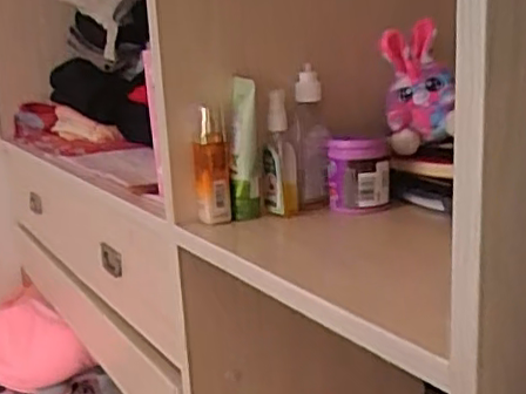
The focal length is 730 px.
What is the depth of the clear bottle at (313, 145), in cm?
76.2
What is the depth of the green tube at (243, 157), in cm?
74.1
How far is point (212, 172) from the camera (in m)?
0.715
